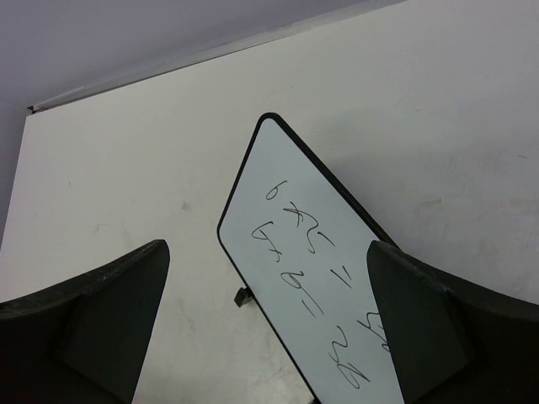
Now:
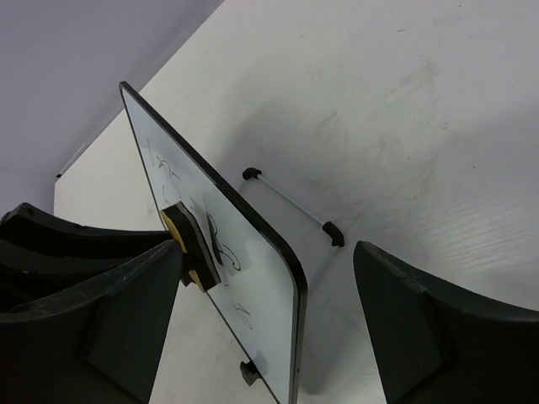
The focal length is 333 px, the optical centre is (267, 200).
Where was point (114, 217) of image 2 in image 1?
[125, 193]
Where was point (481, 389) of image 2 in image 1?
on the gripper
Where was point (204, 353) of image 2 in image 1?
[241, 372]
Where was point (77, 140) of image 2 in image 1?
[76, 80]
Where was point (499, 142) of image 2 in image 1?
out of view
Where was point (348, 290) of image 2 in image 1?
hidden
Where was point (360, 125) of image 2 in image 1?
[464, 222]
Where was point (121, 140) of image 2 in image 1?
[150, 109]
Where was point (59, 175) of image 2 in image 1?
[33, 109]
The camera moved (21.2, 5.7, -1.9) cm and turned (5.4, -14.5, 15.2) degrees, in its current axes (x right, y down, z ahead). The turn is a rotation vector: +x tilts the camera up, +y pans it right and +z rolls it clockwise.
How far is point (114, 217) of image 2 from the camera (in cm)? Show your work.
In image 1: (125, 193)
Lens distortion: small
Corrected for the turn = (125, 193) rotated by (-5.4, 14.5, -15.2) degrees = (222, 248)
Shift in x = 222 − 114 = 108 px
Pixels from centre = 222 − 267 = -45 px
Depth = (focal length × move right − pixels from centre × move ahead) ÷ shift = (333 × 21.2 − (-45) × (-1.9)) ÷ 108 = (7059.6 − 85.5) ÷ 108 = 6974.1 ÷ 108 = 64.6 cm
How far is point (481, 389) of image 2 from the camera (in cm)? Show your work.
In image 1: it moves with the camera, so can't triangulate
Depth ≈ 6.2 cm
